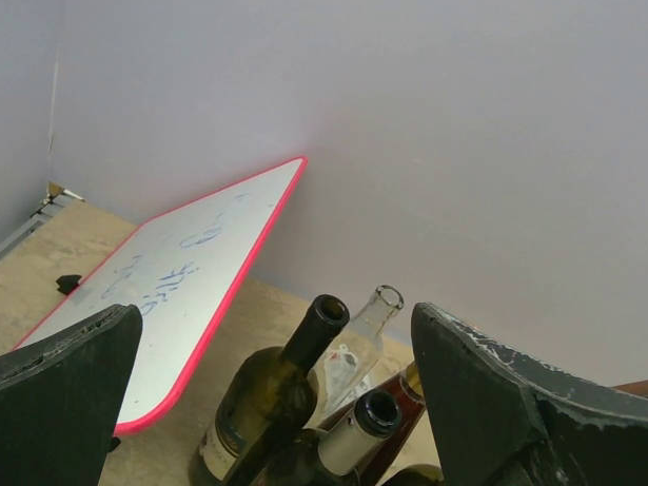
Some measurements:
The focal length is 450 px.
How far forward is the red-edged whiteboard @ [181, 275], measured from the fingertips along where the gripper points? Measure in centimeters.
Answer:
Looks like 17.8 cm.
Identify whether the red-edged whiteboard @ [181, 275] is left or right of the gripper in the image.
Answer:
left
